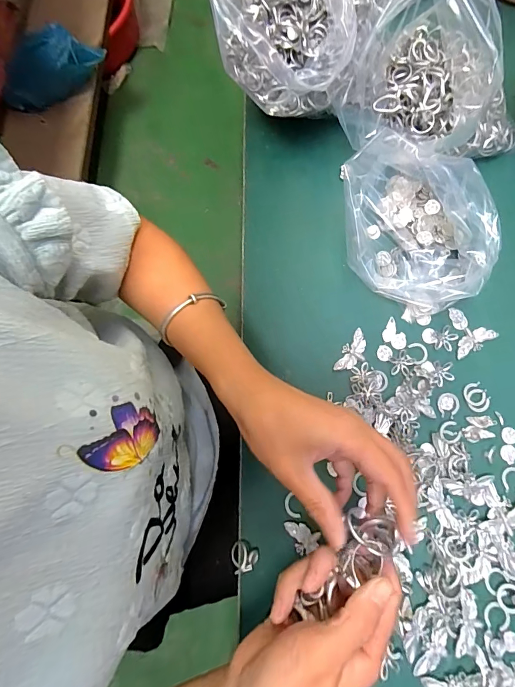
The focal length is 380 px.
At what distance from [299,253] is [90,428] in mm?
268

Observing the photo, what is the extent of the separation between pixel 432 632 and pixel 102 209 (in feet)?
1.459

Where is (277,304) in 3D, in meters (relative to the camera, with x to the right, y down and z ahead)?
(0.024, -0.045, 0.394)

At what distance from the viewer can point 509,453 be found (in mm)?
344

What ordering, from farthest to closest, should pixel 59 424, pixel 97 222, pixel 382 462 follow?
pixel 97 222
pixel 382 462
pixel 59 424

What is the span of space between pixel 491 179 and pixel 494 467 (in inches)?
12.12

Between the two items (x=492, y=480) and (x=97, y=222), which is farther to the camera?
(x=492, y=480)

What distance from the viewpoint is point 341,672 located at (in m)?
0.215

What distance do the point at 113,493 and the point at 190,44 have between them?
151.8 cm

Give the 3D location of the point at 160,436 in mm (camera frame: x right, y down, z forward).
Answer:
(-60, 57, 265)

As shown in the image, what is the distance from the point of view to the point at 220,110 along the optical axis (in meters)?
1.226

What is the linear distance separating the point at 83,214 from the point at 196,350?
0.443 ft

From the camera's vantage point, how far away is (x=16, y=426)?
7.74 inches

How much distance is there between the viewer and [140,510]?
0.815 ft

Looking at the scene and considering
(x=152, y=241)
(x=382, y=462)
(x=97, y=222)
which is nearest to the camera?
(x=382, y=462)

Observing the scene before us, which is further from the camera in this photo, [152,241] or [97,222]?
[152,241]

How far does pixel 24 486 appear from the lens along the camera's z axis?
197mm

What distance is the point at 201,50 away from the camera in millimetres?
1239

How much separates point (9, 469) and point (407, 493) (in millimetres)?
207

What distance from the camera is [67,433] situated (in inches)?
8.28

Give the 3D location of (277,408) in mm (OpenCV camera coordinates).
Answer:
(15, 38, 245)

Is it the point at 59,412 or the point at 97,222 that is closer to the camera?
the point at 59,412

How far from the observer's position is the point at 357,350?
1.219 feet
